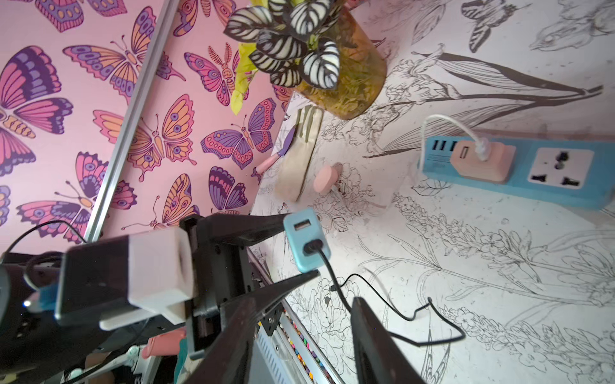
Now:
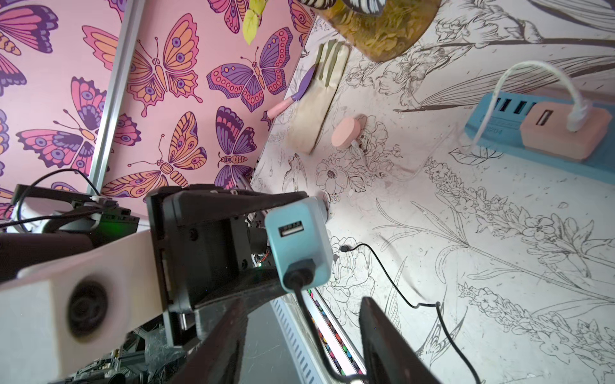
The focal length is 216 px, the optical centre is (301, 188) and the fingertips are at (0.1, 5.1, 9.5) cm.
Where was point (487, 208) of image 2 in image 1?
[449, 232]
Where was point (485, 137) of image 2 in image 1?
[434, 172]
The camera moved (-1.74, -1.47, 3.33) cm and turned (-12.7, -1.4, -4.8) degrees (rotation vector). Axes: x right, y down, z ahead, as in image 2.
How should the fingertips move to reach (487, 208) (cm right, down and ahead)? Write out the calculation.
Same point in image 1: (449, 232)
Lens distortion: small
Corrected for the turn = (449, 232) rotated by (12.7, 1.4, 4.8) degrees = (451, 196)
Parallax in x = 451 − 487 = -36 px
Pixels from centre = 451 − 301 = 150 px
Depth = (focal length × move right − pixels from centre × move ahead) / parallax = (216 × (-1.74) − 150 × 3.33) / (-36) = (-375.84 − 499.5) / (-36) = -875.34 / (-36) = 24.3 cm
Right of the camera = (x − centre x) × depth / focal length = (487 − 301) × 24.3 / 216 = 20.9 cm
Down from the camera = (y − centre y) × depth / focal length = (208 − 188) × 24.3 / 216 = 2.2 cm
Offset = (right, down, depth) − fingertips = (20.9, 2.2, 24.3) − (0.1, 5.1, 9.5) = (20.8, -2.9, 14.8) cm
If I closed now, would that point be between the fingertips? no
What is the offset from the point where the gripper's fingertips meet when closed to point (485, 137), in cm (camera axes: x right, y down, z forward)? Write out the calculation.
Same point in image 1: (434, 172)
Lens distortion: small
Corrected for the turn = (434, 172) rotated by (12.7, 1.4, 4.8) degrees = (449, 134)
Parallax in x = 449 − 485 = -36 px
Pixels from centre = 449 − 301 = 148 px
Depth = (focal length × move right − pixels from centre × move ahead) / parallax = (216 × (-1.74) − 148 × 3.33) / (-36) = (-375.84 − 492.84) / (-36) = -868.68 / (-36) = 24.1 cm
Right of the camera ≈ 20.5 cm
Down from the camera ≈ -5.2 cm
Offset = (right, down, depth) − fingertips = (20.5, -5.2, 24.1) − (0.1, 5.1, 9.5) = (20.4, -10.3, 14.6) cm
If I closed now, would that point be between the fingertips? no
